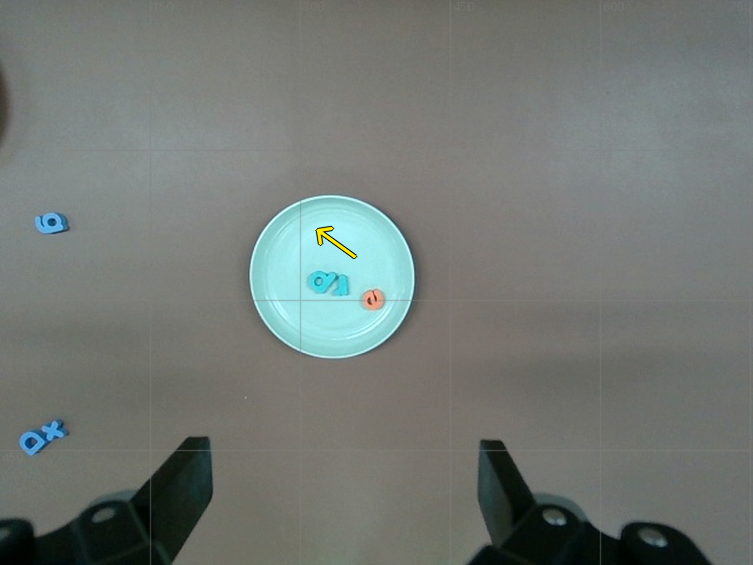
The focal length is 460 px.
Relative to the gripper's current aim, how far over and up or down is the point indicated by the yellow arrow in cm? Left 6.0 cm / up 8.0 cm.
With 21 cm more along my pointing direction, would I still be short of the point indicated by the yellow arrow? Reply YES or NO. YES.
